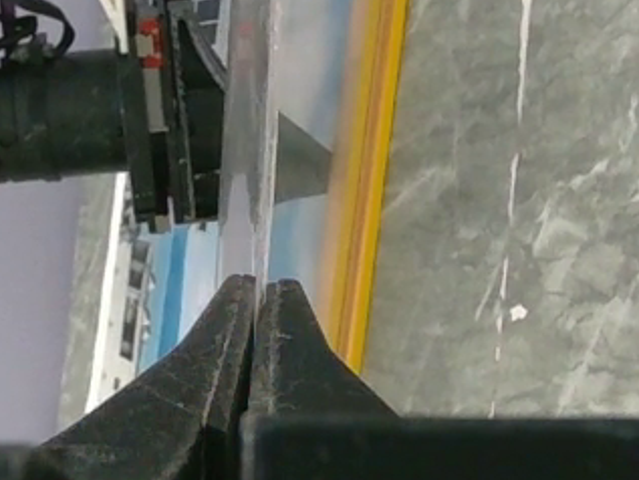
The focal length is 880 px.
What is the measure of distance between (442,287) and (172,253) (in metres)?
0.26

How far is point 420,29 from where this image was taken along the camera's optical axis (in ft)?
1.33

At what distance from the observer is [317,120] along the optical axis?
0.46 metres

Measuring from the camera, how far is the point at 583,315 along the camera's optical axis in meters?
0.32

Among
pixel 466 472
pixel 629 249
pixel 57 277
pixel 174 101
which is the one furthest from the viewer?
pixel 57 277

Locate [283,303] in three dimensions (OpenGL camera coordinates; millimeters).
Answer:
(-5, -9, -128)

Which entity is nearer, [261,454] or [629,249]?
[261,454]

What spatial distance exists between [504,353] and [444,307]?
0.127ft

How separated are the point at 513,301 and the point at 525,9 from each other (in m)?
0.12

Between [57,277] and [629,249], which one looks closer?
[629,249]

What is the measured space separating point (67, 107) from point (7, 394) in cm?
47.2

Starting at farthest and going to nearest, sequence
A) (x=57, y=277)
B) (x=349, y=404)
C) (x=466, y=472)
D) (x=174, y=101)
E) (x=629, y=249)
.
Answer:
(x=57, y=277)
(x=174, y=101)
(x=629, y=249)
(x=349, y=404)
(x=466, y=472)

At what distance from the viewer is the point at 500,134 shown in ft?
1.18

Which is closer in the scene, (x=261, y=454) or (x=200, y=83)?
(x=261, y=454)

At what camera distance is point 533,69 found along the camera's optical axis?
1.142 ft

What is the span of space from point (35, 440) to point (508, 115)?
586 millimetres

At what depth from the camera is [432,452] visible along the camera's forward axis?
34 millimetres

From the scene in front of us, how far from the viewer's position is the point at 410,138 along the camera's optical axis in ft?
1.33

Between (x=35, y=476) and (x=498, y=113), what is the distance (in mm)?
344

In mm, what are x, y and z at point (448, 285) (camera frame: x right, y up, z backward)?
(55, -19, -379)

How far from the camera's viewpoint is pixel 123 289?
0.66 metres

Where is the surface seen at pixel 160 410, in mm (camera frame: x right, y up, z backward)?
(-16, -17, -88)

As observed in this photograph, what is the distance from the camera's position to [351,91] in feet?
1.44
